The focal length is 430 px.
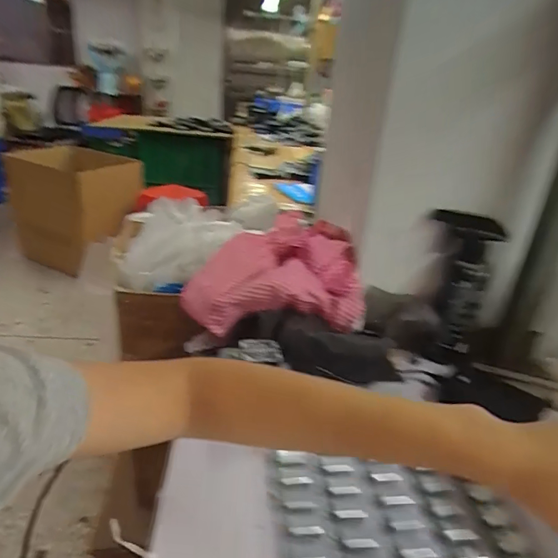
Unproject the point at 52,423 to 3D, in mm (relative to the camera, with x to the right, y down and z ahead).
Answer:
(-120, 77, 229)

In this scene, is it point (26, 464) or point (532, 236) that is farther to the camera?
point (532, 236)

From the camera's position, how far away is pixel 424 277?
22.71 inches

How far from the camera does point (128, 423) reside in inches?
11.26

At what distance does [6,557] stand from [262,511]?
1006mm

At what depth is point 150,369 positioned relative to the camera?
306 millimetres

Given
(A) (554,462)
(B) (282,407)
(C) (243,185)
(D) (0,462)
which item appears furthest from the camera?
(C) (243,185)

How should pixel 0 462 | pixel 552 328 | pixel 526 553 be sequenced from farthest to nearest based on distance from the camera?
pixel 552 328 → pixel 526 553 → pixel 0 462

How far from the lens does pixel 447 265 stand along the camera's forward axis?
554 millimetres

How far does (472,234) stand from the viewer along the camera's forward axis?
1.744ft

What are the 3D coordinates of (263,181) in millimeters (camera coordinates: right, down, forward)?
(-52, -333, 1467)

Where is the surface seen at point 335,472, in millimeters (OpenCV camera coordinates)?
(52, 179, 399)

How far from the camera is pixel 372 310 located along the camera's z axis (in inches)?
22.80

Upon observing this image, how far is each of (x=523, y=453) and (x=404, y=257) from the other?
38.4cm

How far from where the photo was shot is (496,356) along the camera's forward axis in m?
0.58

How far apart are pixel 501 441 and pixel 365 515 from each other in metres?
0.17

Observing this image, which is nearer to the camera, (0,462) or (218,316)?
(0,462)

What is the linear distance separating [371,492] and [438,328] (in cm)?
26.0

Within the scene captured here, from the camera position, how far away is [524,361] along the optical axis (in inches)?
23.17

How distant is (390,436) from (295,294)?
28.0cm

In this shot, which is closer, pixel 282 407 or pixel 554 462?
pixel 554 462

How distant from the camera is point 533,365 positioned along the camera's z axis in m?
0.59

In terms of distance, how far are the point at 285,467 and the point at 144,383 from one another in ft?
0.58
